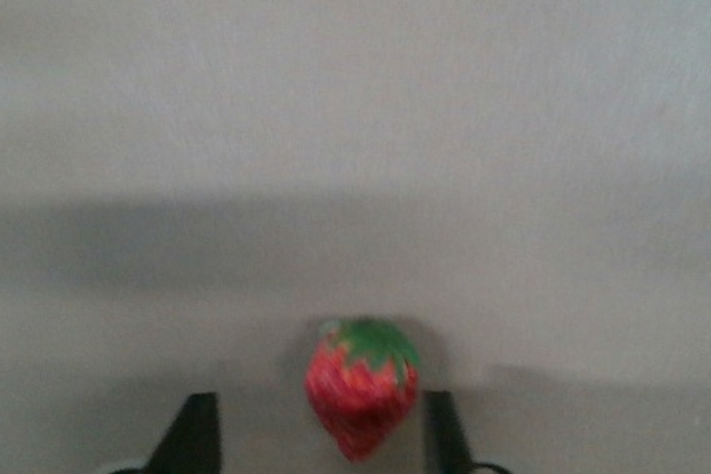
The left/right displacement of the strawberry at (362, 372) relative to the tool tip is 1 centimeter to the right.
